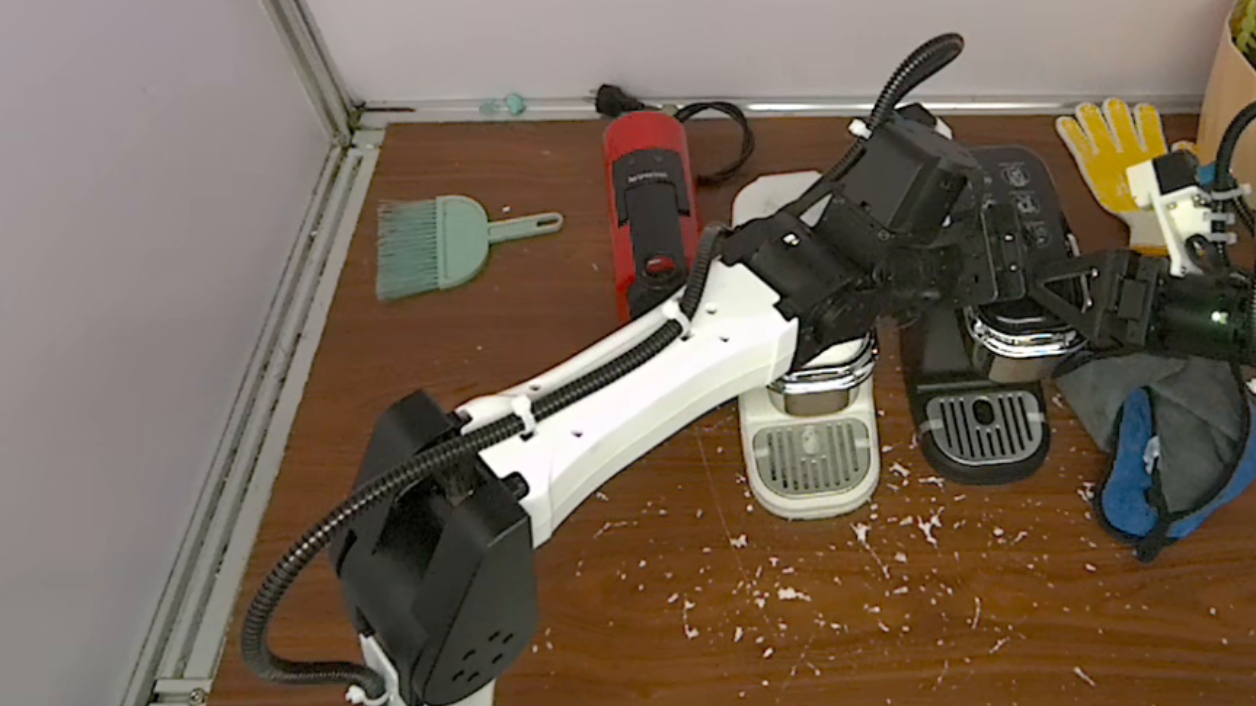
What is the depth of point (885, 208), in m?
0.626
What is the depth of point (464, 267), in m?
1.091
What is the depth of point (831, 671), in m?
0.837
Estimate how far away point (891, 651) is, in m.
0.846
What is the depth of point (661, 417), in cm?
52.1
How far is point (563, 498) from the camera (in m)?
0.484
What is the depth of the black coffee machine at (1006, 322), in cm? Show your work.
Edge pixels: (958, 483), (1053, 161)
True span ~ 29.5 cm
Apparent span = sqrt((1053 - 958)**2 + (483 - 161)**2) = 336 px
Focal length ~ 1050 px
Depth = focal length * true span / apparent span = 1050 * 29.5 / 336 = 92.2 cm
